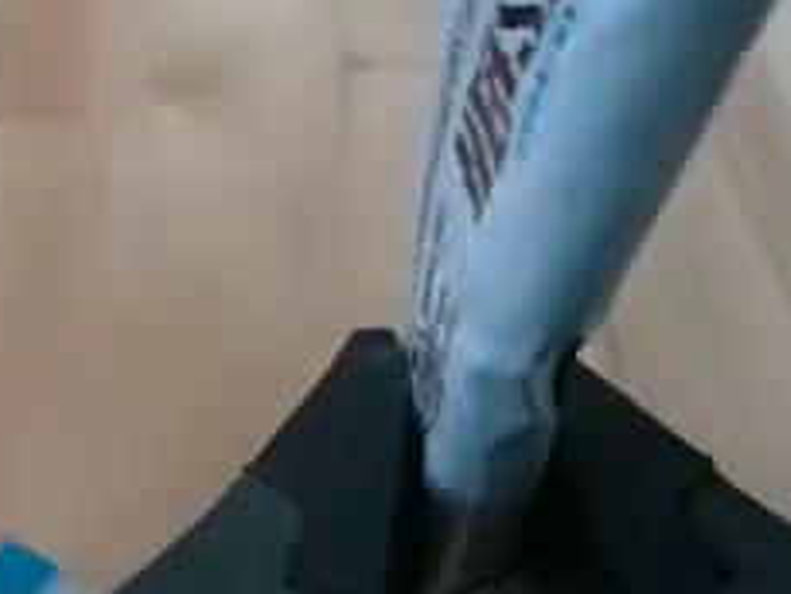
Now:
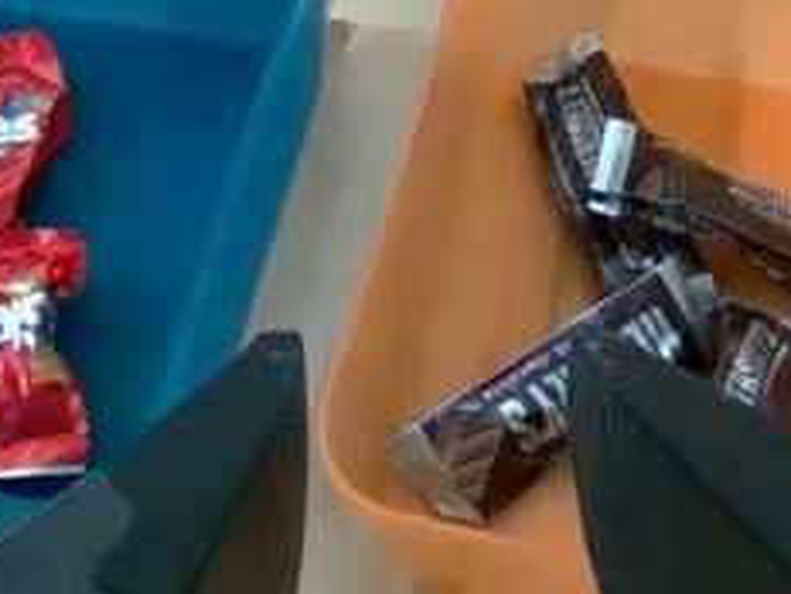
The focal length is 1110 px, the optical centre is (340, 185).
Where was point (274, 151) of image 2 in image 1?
out of view
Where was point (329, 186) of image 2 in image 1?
out of view
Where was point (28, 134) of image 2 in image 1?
out of view
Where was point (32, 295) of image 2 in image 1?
out of view
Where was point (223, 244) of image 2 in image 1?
out of view
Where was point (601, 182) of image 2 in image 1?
out of view
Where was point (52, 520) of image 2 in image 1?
on the gripper
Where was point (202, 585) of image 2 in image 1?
on the gripper
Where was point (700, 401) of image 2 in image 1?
on the gripper
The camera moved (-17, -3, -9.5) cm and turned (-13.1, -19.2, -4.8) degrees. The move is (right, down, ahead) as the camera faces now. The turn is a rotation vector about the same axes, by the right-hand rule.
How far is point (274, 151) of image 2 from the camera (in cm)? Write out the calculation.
In image 1: out of view, so can't triangulate
Depth ≈ 28.7 cm
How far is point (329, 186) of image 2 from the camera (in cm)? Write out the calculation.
In image 1: out of view, so can't triangulate
Depth ≈ 32.5 cm
